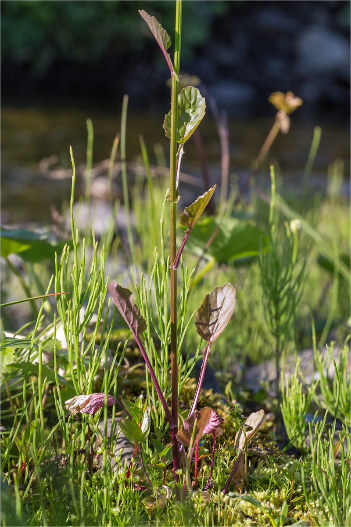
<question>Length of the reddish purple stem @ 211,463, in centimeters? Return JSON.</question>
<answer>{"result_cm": 3.1}</answer>
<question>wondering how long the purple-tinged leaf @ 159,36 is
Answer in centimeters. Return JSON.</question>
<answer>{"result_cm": 3.5}</answer>
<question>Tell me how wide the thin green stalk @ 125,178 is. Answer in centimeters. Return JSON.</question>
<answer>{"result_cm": 0.3}</answer>
